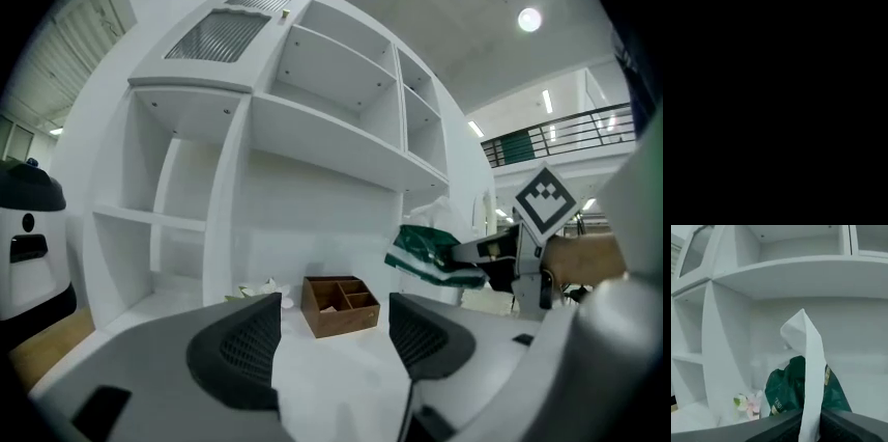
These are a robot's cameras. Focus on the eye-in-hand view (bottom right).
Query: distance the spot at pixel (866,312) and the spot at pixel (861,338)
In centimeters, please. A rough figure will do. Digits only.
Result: 11
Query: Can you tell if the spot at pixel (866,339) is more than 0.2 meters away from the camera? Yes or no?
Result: yes
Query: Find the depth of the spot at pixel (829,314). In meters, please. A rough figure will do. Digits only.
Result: 0.48
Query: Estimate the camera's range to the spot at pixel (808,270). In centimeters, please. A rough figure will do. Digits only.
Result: 30
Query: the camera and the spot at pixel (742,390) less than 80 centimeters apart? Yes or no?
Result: yes
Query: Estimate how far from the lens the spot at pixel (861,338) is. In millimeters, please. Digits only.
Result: 419
